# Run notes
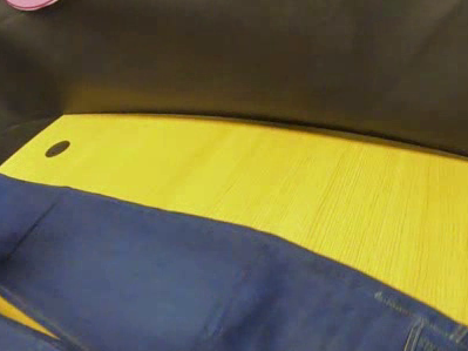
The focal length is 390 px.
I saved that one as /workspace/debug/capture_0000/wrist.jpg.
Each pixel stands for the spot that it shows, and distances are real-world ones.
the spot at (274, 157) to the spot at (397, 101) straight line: 191 mm
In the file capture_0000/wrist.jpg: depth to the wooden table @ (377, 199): 438 mm
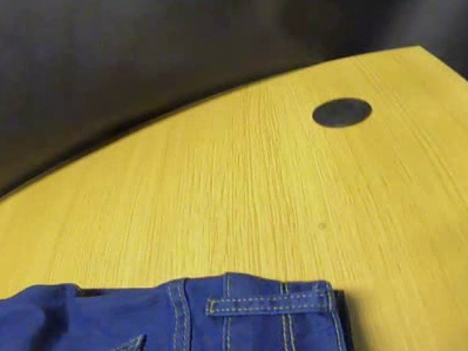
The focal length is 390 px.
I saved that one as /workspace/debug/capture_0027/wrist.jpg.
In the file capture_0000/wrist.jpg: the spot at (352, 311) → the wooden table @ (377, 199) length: 181 mm
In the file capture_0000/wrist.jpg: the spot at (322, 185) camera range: 473 mm
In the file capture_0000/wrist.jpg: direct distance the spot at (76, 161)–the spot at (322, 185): 429 mm
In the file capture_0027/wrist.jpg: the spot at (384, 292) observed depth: 170 mm
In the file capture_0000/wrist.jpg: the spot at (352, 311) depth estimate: 309 mm
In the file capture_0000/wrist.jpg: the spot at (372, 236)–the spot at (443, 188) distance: 144 mm
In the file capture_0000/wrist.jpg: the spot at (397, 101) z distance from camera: 451 mm
